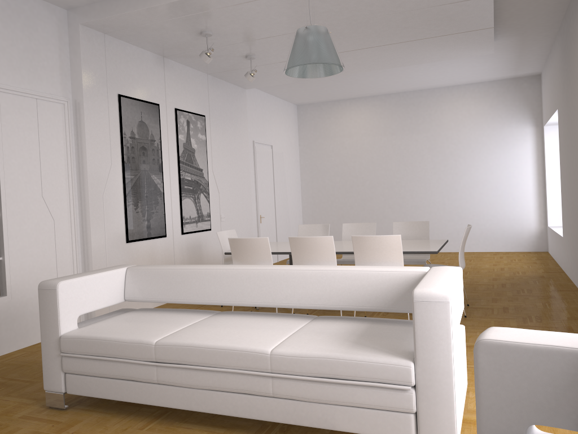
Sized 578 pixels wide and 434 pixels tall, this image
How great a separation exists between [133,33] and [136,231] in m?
2.35

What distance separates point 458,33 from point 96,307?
17.8ft

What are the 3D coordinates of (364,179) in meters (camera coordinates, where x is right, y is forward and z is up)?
(1.71, 11.30, 0.60)

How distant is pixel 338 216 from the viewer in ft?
37.9

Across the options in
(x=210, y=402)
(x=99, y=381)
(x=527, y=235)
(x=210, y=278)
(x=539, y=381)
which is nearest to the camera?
(x=539, y=381)

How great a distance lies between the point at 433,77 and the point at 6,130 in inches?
296

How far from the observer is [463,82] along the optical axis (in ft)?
33.7

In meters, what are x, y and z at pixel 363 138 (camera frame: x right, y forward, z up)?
(1.68, 11.27, 1.52)

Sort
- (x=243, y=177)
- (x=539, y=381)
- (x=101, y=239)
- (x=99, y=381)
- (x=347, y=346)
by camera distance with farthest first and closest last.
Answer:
(x=243, y=177) > (x=101, y=239) > (x=99, y=381) > (x=347, y=346) > (x=539, y=381)

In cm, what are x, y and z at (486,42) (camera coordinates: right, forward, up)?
(272, 691, 226)

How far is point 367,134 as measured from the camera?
36.9 ft

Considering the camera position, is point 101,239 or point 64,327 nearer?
point 64,327

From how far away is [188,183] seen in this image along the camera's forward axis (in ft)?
23.7

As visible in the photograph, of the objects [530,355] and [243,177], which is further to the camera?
[243,177]

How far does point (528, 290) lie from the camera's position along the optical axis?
6354mm

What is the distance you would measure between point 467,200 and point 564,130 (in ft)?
12.1

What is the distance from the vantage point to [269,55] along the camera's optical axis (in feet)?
22.9

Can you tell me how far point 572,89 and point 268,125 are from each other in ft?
18.9

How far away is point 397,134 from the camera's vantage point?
36.0ft

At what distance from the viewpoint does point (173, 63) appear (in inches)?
277

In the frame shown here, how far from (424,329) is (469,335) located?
243cm

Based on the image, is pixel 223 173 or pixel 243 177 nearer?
pixel 223 173

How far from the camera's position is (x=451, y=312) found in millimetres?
2312
